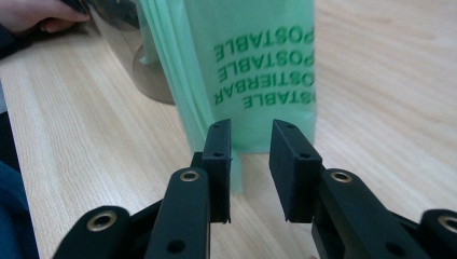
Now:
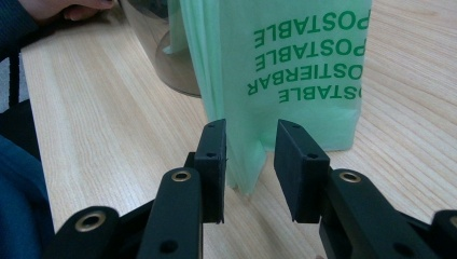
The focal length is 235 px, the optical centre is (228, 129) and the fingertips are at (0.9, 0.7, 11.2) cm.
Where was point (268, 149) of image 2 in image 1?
[240, 151]
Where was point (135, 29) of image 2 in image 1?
[108, 41]
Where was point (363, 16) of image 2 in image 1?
[309, 31]
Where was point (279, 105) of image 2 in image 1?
[244, 111]
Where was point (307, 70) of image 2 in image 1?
[266, 79]
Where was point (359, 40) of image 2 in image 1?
[307, 52]
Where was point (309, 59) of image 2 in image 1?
[267, 69]
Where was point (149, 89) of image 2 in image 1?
[126, 98]
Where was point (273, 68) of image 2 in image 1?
[235, 78]
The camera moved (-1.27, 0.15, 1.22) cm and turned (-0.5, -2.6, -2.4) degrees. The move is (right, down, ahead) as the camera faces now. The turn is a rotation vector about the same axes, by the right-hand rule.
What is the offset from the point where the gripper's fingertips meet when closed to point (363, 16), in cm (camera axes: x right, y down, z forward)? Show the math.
Same point in image 1: (309, 31)
Lens distortion: small
With the camera's turn undone = (309, 31) rotated by (0.5, 2.6, 2.4) degrees = (326, 31)
Parallax in x = 326 - 363 = -37 px
Pixels from centre = 326 - 228 = 98 px
Depth = (focal length × move right - pixels from centre × move ahead) / parallax = (235 × (-1.27) - 98 × 1.22) / (-37) = (-298.45 - 119.56) / (-37) = -418.01 / (-37) = 11.3 cm
Right of the camera = (x - centre x) × depth / focal length = (363 - 228) × 11.3 / 235 = 6.5 cm
Down from the camera = (y - centre y) × depth / focal length = (16 - 129) × 11.3 / 235 = -5.4 cm
From the fingertips = (right, down, depth) - fingertips = (6.5, -5.4, 11.3) - (0.9, 0.7, 11.2) = (5.6, -6.1, 0.1) cm
Between the fingers? no
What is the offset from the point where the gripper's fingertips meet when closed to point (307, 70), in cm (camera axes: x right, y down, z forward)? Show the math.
Same point in image 1: (266, 79)
Lens distortion: small
With the camera's turn undone = (266, 79) rotated by (0.5, 2.6, 2.4) degrees = (279, 78)
Parallax in x = 279 - 307 = -28 px
Pixels from centre = 279 - 228 = 51 px
Depth = (focal length × move right - pixels from centre × move ahead) / parallax = (235 × (-1.27) - 51 × 1.22) / (-28) = (-298.45 - 62.22) / (-28) = -360.67 / (-28) = 12.9 cm
Right of the camera = (x - centre x) × depth / focal length = (307 - 228) × 12.9 / 235 = 4.3 cm
Down from the camera = (y - centre y) × depth / focal length = (70 - 129) × 12.9 / 235 = -3.2 cm
From the fingertips = (right, down, depth) - fingertips = (4.3, -3.2, 12.9) - (0.9, 0.7, 11.2) = (3.4, -3.9, 1.7) cm
Between the fingers? no
